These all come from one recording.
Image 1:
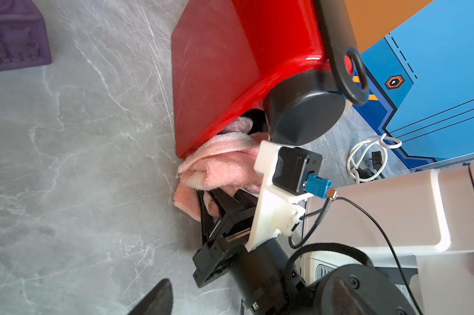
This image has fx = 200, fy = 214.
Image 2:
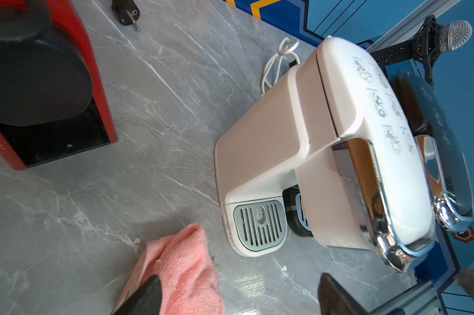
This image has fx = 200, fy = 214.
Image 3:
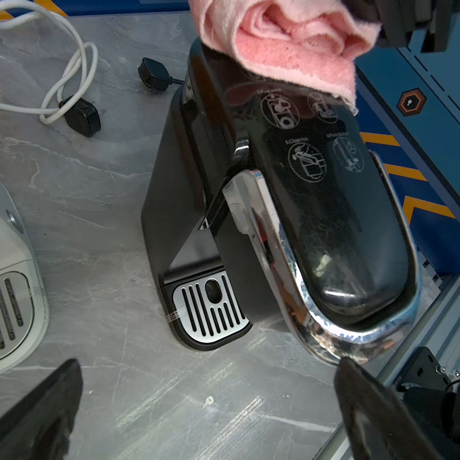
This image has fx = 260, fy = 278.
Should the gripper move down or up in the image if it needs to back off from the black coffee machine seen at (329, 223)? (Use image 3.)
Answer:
down
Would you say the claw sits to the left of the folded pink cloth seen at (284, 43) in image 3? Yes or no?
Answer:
yes
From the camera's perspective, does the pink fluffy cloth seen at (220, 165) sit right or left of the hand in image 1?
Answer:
left
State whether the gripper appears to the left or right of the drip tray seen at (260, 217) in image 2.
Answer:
left
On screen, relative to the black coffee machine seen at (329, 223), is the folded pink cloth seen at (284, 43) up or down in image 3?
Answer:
up
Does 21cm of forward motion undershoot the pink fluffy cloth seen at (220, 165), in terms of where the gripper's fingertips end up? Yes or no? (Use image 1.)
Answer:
no
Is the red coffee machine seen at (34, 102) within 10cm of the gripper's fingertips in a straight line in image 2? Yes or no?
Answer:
no
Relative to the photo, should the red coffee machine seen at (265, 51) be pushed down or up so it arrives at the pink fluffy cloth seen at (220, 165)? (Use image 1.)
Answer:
down
